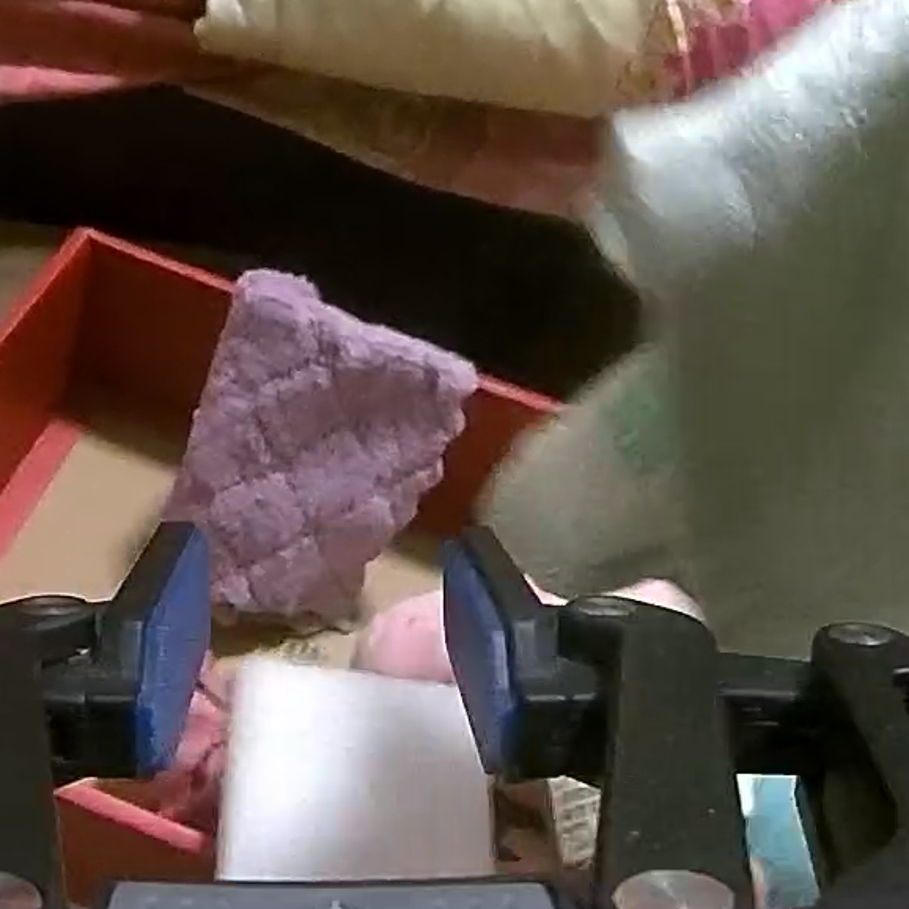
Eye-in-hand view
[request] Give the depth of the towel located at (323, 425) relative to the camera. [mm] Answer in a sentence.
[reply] The estimated depth of the towel located at (323, 425) from the camera is 341 mm.
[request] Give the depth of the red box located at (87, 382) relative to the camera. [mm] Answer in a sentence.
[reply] The estimated depth of the red box located at (87, 382) from the camera is 412 mm.
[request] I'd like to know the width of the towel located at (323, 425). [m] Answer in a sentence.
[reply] From the image, the width of the towel located at (323, 425) is estimated at 0.072 m.
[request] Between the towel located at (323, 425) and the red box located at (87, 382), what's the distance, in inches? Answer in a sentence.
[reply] Measured point to point, the towel located at (323, 425) and the red box located at (87, 382) are 4.4 in apart.
